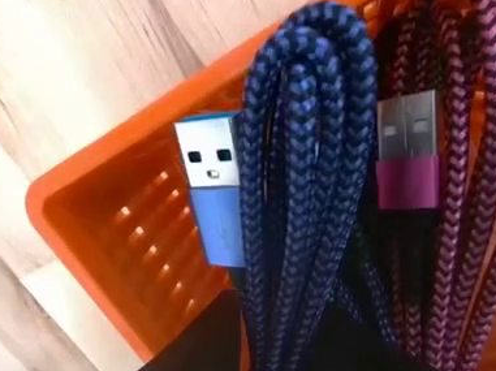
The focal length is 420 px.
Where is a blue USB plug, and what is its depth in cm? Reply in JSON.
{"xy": [207, 129], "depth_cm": 7.9}
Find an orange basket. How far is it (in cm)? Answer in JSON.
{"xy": [111, 218], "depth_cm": 11.5}
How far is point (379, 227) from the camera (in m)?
0.093
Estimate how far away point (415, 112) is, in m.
0.082
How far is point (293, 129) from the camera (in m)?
0.071
